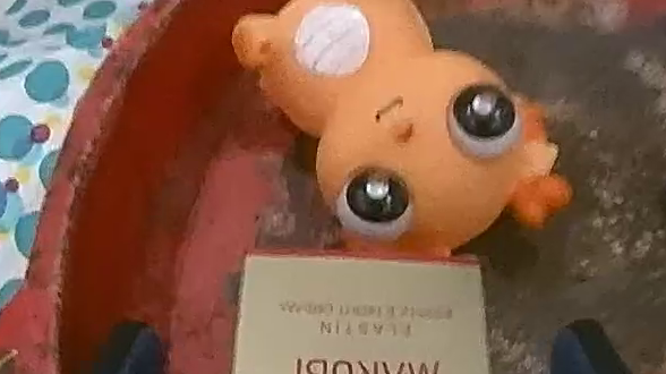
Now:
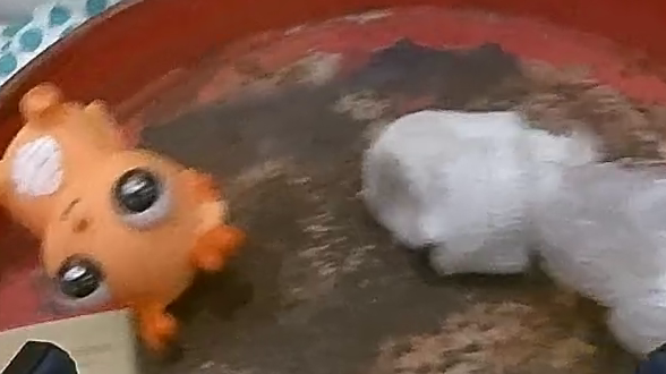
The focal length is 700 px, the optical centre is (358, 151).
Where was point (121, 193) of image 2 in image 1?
[465, 109]
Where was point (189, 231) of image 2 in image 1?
[516, 172]
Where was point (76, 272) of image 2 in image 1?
[378, 189]
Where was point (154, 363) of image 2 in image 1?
hidden
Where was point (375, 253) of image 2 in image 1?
[663, 242]
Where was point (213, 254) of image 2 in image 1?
[537, 206]
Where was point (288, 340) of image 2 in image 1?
[571, 319]
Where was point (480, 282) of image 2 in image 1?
out of view
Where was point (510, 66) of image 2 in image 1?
out of view
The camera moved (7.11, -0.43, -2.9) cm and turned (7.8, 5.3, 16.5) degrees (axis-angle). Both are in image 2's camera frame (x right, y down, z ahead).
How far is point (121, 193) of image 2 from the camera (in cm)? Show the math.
Match in image 1: (465, 109)
Lens distortion: too large to triangulate
Estimated depth ≈ 17.6 cm
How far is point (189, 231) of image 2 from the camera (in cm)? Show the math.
Match in image 1: (516, 172)
Lens distortion: small
Without the rotation = (516, 172) rotated by (-7.8, -5.3, -16.5) degrees = (464, 229)
Disparity in x = 464 - 189 = 275 px
Pixels from centre = 464 - 358 = 106 px
Depth = (focal length × move right - pixels from centre × move ahead) / disparity = (700 × 7.11 - 106 × (-2.9)) / 275 = (4977 - (-307.4)) / 275 = 5284.4 / 275 = 19.2 cm
